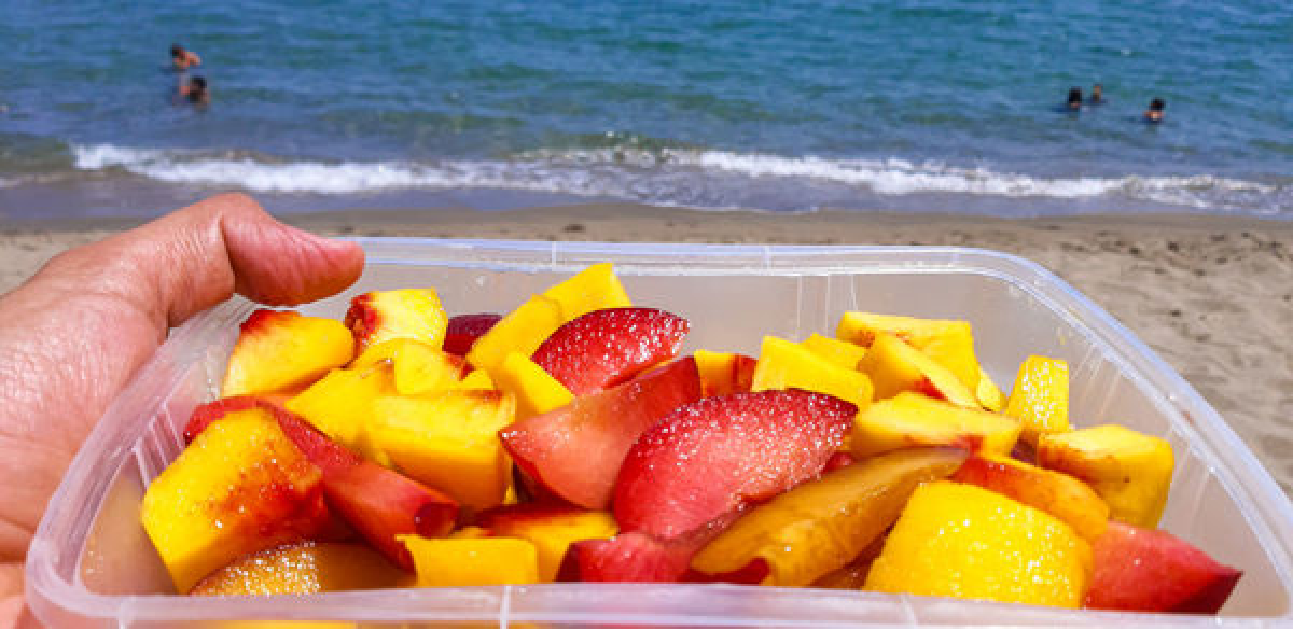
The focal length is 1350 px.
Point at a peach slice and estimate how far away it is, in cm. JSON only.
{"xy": [826, 518], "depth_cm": 22.1}
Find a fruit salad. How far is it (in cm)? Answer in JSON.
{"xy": [658, 464], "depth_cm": 24.1}
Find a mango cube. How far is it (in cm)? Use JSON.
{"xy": [981, 550], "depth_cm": 21.9}
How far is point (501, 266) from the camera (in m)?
0.348
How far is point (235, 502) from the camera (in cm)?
24.2
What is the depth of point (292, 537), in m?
0.247
